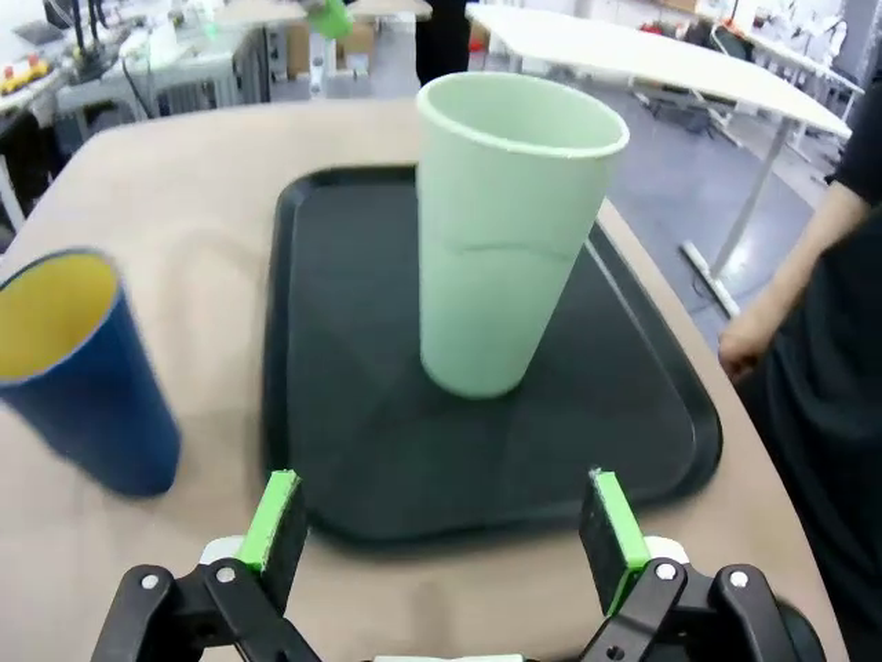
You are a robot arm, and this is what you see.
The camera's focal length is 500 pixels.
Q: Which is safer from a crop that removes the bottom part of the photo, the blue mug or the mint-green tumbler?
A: The mint-green tumbler
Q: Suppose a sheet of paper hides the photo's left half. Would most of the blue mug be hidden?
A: Yes
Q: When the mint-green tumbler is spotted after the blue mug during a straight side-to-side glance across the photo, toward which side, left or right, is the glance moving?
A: Right
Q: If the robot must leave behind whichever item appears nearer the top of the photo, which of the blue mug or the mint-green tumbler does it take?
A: The blue mug
